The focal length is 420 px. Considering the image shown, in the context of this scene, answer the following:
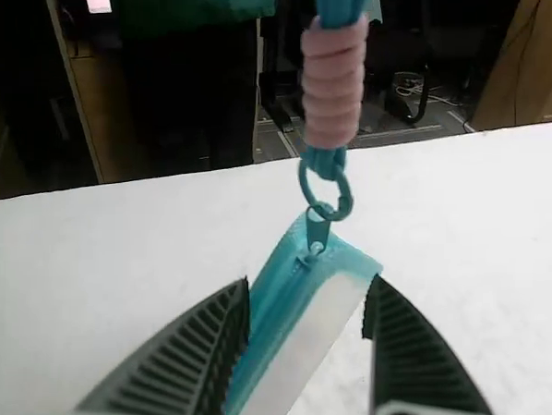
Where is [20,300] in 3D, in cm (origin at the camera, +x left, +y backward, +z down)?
(23.3, -38.0, 8.5)

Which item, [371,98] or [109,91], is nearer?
[109,91]

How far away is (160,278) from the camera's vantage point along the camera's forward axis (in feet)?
1.31

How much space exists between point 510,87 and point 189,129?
148.8cm

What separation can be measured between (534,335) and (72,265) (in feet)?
1.42

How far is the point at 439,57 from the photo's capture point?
2.02 m

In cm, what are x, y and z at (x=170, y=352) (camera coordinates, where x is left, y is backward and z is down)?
(2.5, -9.8, 3.4)

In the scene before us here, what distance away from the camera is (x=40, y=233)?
1.462 feet

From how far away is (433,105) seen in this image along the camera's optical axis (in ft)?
7.36

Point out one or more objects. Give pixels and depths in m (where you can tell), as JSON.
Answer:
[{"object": "small metal ring", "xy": [324, 206]}, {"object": "white tabletop", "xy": [114, 261], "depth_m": 0.418}, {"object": "pouch", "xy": [275, 316]}, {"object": "pink coiled sleeve", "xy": [330, 79]}, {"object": "blue strap", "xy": [340, 1]}]

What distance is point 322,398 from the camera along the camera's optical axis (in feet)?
1.06

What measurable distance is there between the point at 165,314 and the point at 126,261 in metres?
0.08

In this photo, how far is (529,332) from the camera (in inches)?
14.64

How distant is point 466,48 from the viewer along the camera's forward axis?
2005 millimetres

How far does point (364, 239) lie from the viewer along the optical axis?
454mm

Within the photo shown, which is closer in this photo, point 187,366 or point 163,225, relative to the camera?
point 187,366

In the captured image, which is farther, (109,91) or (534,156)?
(109,91)

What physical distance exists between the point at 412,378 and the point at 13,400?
329mm
